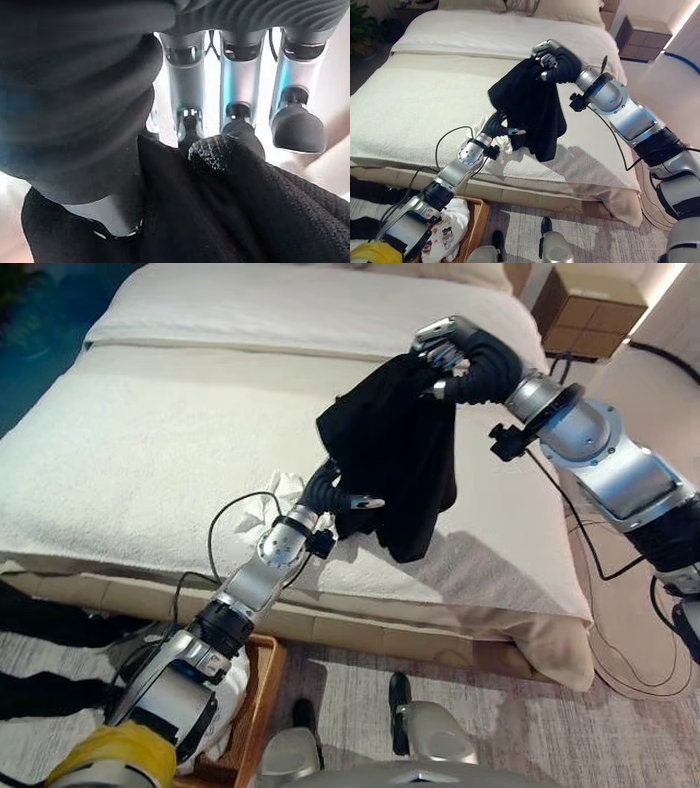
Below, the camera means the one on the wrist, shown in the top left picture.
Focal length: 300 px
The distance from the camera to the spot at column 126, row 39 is 0.07 m.
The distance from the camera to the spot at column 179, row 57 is 0.13 m.
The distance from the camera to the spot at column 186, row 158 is 0.11 m.
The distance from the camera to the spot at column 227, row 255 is 0.07 m.
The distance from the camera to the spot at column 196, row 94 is 0.15 m.
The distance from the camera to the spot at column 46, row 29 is 0.06 m.
